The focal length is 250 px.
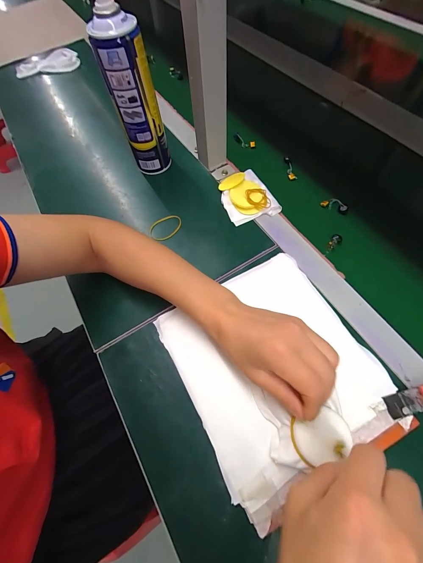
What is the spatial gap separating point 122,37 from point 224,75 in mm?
150

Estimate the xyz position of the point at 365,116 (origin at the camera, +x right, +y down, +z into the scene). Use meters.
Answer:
(0.335, -0.358, 0.541)

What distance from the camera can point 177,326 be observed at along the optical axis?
1.078 ft

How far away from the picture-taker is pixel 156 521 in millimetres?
623

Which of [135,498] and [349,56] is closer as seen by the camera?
[135,498]

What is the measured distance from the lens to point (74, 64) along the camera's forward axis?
697 millimetres

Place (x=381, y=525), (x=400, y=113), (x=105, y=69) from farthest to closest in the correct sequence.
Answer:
(x=400, y=113), (x=105, y=69), (x=381, y=525)

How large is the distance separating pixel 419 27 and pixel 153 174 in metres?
0.849

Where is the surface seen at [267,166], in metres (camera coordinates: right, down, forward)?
(0.116, -0.241, 0.522)

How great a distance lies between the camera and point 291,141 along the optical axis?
108.1 centimetres

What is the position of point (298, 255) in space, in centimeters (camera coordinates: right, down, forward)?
(13.3, -4.0, 38.2)

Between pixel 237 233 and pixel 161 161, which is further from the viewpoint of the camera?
pixel 161 161

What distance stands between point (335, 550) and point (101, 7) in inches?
21.12

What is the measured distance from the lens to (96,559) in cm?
37.0

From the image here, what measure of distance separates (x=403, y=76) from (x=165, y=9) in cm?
156.4

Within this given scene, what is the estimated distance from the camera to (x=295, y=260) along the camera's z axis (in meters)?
0.374

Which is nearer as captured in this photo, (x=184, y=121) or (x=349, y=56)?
(x=184, y=121)

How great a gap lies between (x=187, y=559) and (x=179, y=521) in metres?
0.029

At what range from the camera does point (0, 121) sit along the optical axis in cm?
162.4

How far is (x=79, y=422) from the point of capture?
355 millimetres

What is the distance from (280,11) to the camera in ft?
3.111

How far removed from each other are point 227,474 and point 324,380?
5.65 inches

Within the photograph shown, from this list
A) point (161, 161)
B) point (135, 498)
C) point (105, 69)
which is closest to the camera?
point (105, 69)
